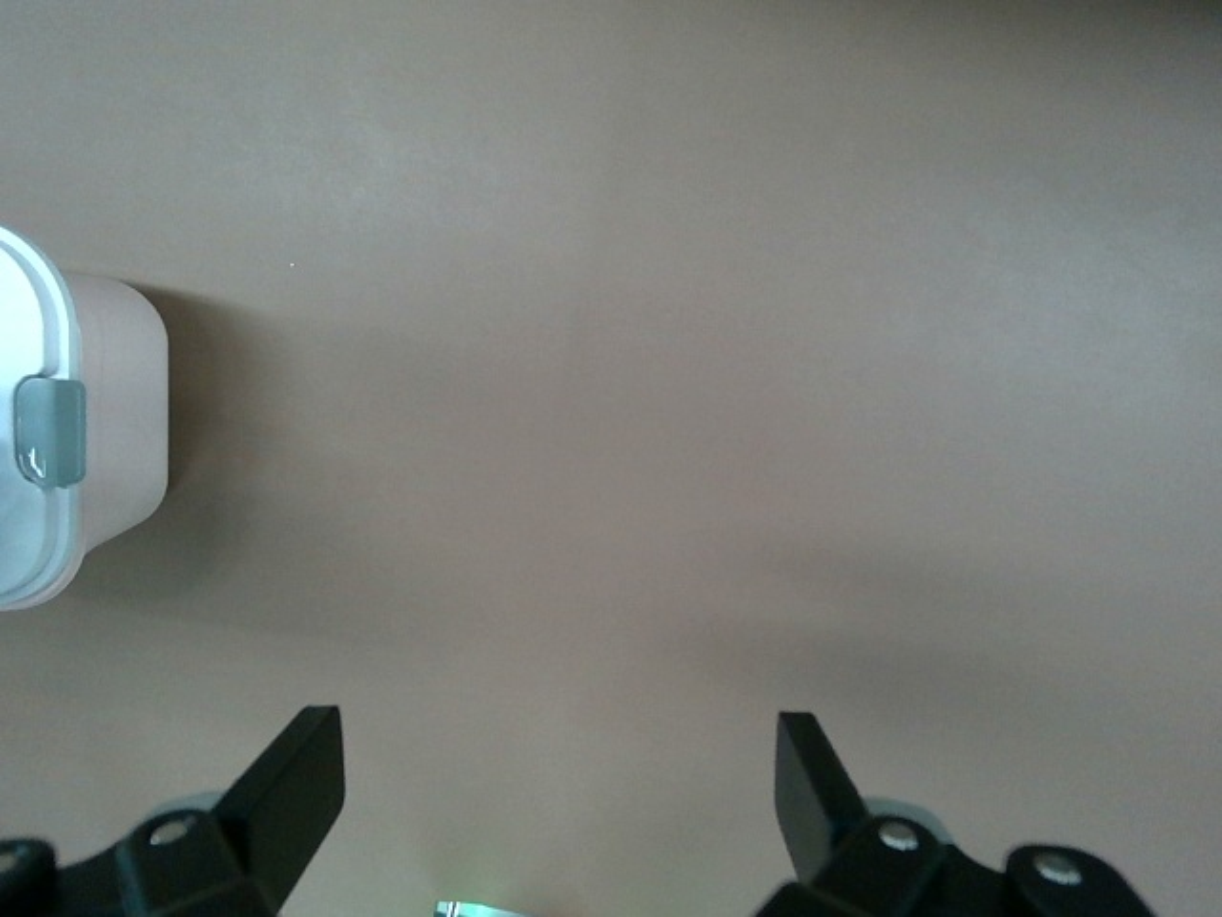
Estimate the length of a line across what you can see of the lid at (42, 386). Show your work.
True span: about 21.4 cm
Endpoints: (42, 256), (42, 600)
Span in pixels = 600 - 256 = 344 px
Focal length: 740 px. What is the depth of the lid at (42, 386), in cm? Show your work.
Distance = focal length * true span / span in pixels = 740 * 21.4 / 344 = 46.0 cm
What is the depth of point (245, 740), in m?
0.644
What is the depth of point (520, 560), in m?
0.607
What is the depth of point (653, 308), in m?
0.569
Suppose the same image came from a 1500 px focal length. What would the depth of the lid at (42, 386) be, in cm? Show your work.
Distance = focal length * true span / span in pixels = 1500 * 21.4 / 344 = 93.3 cm
